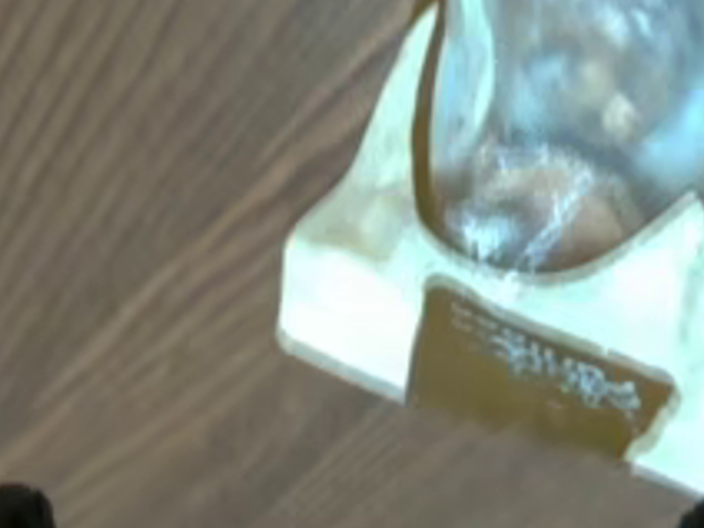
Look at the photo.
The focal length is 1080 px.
### how about the spot at (456,24), is it farther than 60 cm from the camera
Yes or no?
No.

### What is the distance between the camera and the spot at (81,180) (centimetres)? Roughly is fine. Number only.
37

### Checking: how far is the spot at (214,14) from my camera right now (centimetres)? Roughly is fine. Number only.
32

